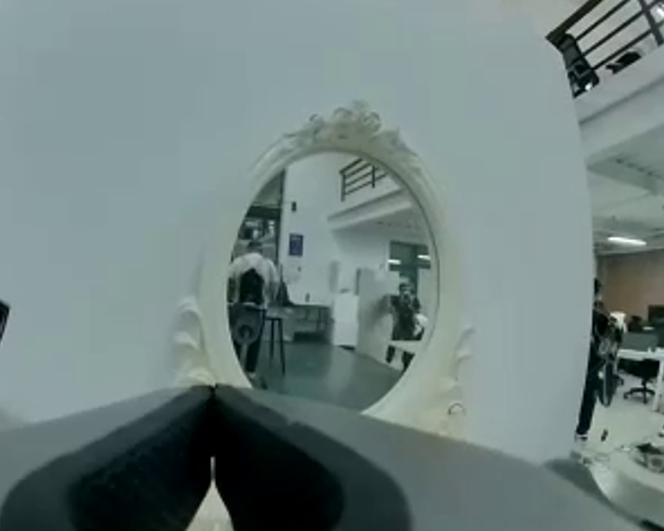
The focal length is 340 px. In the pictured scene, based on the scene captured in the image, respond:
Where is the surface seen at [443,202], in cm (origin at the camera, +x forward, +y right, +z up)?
(75.4, 24.3, 13.0)

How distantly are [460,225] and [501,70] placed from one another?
51.8 cm

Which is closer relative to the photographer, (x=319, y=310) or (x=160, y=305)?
(x=160, y=305)

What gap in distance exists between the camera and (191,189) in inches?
25.55

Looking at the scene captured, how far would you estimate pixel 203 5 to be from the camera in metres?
0.667

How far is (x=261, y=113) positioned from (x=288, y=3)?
1.133 feet

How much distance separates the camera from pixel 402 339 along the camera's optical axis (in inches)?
31.34

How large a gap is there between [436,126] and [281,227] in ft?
1.544

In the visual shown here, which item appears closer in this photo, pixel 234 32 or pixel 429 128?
pixel 234 32

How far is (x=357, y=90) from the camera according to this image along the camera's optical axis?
77.3 cm

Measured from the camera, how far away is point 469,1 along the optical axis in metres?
0.926

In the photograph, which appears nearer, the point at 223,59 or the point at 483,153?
the point at 223,59

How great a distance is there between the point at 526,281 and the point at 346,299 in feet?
1.546

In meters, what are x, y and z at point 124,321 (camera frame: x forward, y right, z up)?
(0.599, -0.409, -0.126)

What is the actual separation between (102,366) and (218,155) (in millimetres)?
517

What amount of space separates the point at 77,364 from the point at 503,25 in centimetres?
151.7

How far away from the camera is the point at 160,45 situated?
0.632 meters

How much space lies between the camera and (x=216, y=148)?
0.667 metres

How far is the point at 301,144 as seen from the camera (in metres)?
0.645

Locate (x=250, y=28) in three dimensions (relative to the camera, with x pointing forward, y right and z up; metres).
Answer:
(0.702, -0.167, 0.583)

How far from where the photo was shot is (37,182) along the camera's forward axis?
0.539 metres
